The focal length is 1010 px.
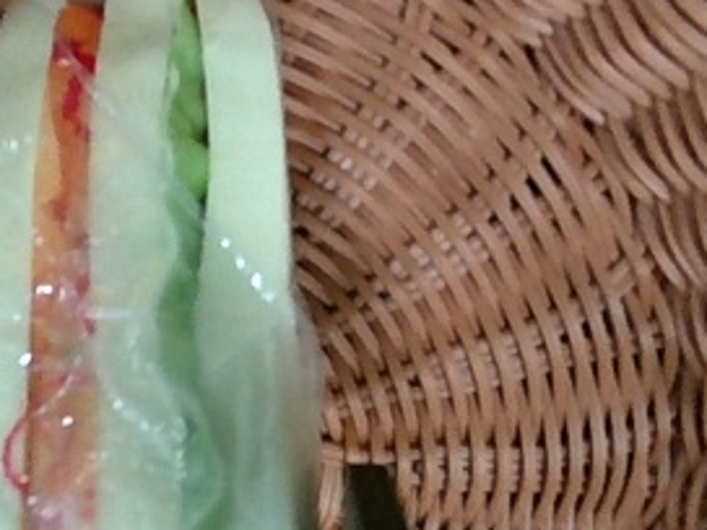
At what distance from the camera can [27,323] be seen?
137 millimetres

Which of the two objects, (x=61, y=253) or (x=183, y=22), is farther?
(x=183, y=22)

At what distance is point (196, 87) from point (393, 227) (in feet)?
0.177

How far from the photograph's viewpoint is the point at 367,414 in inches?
8.18

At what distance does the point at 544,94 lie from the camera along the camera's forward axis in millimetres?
192

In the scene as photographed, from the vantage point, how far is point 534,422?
0.692 ft

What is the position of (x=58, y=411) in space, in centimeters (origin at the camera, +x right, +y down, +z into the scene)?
(-3.9, 1.9, 13.1)

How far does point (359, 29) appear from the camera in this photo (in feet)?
0.608

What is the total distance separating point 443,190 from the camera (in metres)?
0.195

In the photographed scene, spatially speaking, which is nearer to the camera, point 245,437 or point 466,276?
point 245,437

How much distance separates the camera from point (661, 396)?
213mm

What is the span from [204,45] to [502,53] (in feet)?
0.199

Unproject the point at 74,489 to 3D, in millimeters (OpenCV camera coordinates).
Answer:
(-36, 29, 127)

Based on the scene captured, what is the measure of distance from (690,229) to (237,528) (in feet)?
0.342

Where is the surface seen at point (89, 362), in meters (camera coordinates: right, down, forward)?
(-0.036, 0.013, 0.135)

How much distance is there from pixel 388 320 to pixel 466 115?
4.2 cm

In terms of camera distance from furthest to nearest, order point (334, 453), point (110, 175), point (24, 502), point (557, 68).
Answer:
point (334, 453) > point (557, 68) > point (110, 175) > point (24, 502)

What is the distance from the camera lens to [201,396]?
13.6 cm

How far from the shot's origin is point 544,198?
19.8 cm

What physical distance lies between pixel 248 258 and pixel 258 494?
34mm

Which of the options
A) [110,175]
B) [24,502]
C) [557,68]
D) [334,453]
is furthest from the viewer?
[334,453]

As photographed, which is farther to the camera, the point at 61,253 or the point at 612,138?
the point at 612,138

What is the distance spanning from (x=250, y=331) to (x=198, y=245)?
0.015 meters
